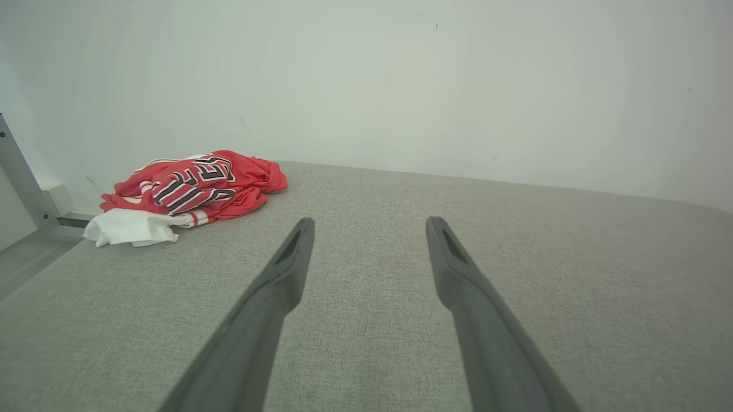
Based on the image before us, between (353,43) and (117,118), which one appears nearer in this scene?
(353,43)

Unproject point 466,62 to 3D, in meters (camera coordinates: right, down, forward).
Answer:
(0.204, -0.323, 0.562)

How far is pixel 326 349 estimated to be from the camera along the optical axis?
7.98 inches

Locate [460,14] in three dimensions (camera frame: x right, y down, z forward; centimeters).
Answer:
(18.0, -39.6, 52.2)

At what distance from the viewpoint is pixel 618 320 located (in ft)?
0.768

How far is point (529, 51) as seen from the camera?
0.544 meters

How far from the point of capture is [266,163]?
1.266 feet

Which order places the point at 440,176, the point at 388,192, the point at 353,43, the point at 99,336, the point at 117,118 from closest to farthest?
the point at 99,336
the point at 388,192
the point at 440,176
the point at 353,43
the point at 117,118

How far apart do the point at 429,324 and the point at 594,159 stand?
683mm

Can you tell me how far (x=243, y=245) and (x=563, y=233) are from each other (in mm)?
375

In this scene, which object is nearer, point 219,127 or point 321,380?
point 321,380

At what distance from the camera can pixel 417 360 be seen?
0.655 ft

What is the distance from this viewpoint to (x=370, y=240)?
30.2 cm

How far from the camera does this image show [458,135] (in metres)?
0.637

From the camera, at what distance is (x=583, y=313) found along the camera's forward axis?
238 mm

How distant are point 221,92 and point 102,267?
49.6 centimetres

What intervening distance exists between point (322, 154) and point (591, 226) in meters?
0.542

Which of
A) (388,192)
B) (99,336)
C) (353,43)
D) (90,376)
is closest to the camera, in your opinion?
(90,376)

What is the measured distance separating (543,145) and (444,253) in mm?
693

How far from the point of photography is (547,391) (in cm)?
5.2

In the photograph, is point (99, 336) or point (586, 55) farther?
point (586, 55)

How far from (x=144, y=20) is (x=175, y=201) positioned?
1.812ft

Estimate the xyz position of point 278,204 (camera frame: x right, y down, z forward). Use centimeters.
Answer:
(-11.4, -1.9, 35.8)
